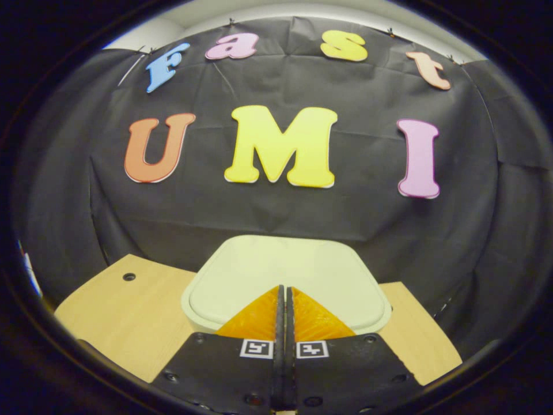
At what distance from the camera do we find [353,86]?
46.3 centimetres

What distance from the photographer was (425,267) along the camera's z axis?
507mm

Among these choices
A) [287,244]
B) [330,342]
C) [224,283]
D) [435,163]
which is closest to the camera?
[330,342]

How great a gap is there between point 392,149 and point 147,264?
1.027m

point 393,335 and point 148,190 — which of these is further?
point 148,190

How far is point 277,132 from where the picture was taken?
1.763ft

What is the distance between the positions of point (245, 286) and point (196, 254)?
0.511 m

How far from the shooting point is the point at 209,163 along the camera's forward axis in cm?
56.5

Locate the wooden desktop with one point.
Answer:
(131, 311)

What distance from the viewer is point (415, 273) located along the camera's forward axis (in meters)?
0.527

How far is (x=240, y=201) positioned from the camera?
0.581m

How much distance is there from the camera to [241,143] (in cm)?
55.3

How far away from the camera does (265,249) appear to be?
26.4 centimetres

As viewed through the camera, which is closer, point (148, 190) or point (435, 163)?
point (435, 163)

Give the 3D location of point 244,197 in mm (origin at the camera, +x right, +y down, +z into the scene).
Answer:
(-102, -37, 580)

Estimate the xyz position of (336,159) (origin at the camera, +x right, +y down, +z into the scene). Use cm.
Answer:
(18.3, -16.9, 52.6)

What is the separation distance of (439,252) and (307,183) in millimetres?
609

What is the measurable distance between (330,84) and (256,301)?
701mm
